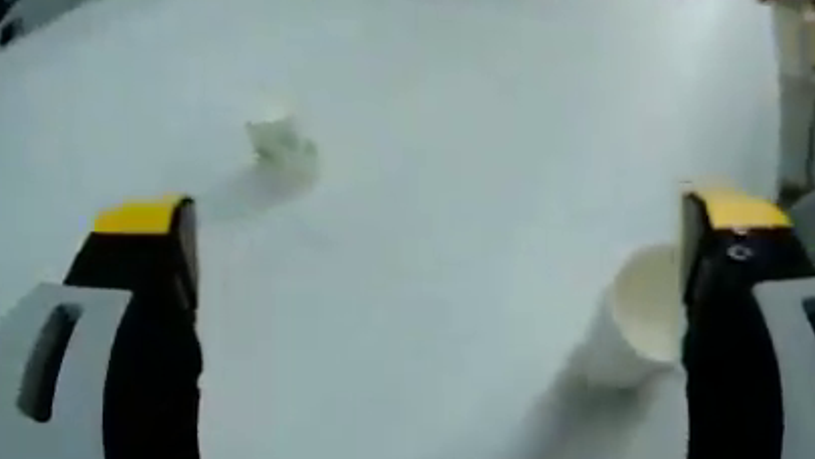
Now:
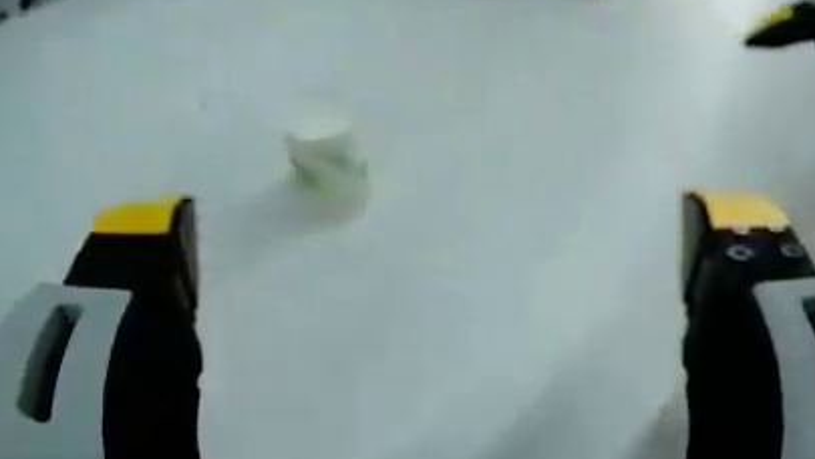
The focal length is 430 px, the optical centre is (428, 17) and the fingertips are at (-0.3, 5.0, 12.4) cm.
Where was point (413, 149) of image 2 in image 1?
[366, 137]
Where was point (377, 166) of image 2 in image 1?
[335, 155]
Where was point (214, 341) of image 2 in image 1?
[211, 340]
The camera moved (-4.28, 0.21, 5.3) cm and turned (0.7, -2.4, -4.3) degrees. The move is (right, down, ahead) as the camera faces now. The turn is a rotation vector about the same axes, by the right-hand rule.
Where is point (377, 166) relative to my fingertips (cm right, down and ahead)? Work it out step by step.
Match in image 1: (335, 155)
Lens distortion: too large to triangulate
Depth: about 34.6 cm
Right of the camera: about -4.3 cm
Down from the camera: about 12.6 cm
From the fingertips = (right, down, depth) - fingertips = (-4.3, 12.6, 34.6) - (-0.3, 5.0, 12.4) = (-4.0, 7.6, 22.2) cm
Between the fingers? no
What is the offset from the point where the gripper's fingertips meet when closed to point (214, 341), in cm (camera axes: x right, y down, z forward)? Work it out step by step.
Match in image 1: (211, 340)
Lens distortion: too large to triangulate
Depth: about 19.1 cm
Right of the camera: about -13.9 cm
Down from the camera: about 20.9 cm
From the fingertips = (right, down, depth) - fingertips = (-13.9, 20.9, 19.1) - (-0.3, 5.0, 12.4) = (-13.6, 15.9, 6.7) cm
Between the fingers? no
